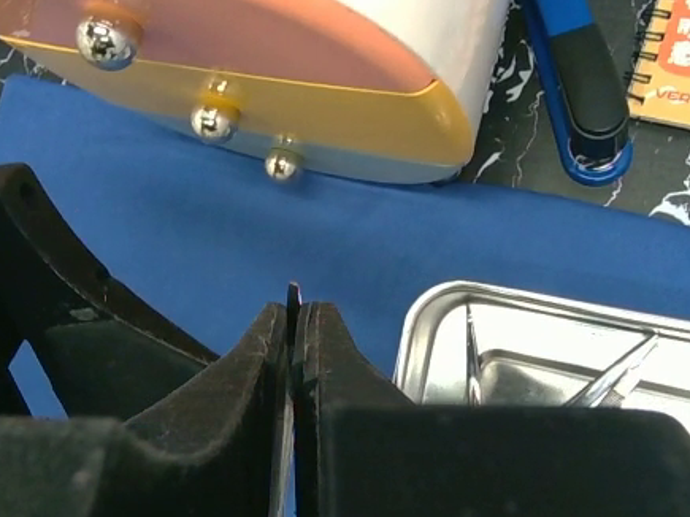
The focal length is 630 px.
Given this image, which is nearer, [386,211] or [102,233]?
[386,211]

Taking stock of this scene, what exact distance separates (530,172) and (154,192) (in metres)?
0.26

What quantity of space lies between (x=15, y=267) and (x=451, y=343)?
251 millimetres

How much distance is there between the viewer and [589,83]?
0.31m

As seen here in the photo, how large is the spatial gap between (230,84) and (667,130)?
24.3cm

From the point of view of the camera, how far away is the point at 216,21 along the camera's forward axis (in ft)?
0.65

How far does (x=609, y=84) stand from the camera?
305 millimetres

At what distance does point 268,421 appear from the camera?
3.87 inches

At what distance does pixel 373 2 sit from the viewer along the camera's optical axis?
18.2 centimetres

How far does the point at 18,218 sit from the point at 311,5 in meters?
0.10

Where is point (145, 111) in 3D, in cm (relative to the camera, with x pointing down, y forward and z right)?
(-8.4, 35.2, -11.5)

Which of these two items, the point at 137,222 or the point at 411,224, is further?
the point at 137,222

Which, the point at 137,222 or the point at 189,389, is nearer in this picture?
the point at 189,389

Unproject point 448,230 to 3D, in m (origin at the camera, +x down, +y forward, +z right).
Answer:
(-0.017, 0.371, 0.061)

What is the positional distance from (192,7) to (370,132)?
0.327 ft

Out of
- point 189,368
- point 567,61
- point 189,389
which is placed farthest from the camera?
point 567,61

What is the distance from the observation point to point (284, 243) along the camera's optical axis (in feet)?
1.34

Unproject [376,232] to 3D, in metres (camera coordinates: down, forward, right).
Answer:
(-0.016, 0.386, 0.019)

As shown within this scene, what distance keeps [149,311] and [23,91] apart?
1.376 feet

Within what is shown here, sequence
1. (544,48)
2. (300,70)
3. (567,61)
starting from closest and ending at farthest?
(300,70), (567,61), (544,48)

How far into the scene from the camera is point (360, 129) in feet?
0.87

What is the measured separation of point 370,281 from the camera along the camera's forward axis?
38.4 cm

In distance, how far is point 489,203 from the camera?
1.195 ft
